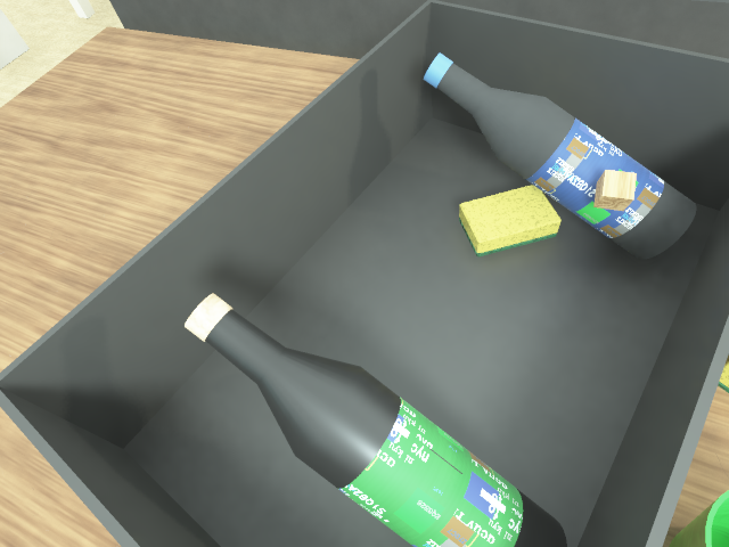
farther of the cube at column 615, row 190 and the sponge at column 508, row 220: The sponge.
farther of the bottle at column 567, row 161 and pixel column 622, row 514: The bottle at column 567, row 161.
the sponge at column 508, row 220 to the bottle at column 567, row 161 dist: 10 centimeters.
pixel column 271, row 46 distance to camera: 95 centimeters.
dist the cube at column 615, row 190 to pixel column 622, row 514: 27 centimeters.
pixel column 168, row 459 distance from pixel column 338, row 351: 20 centimeters.
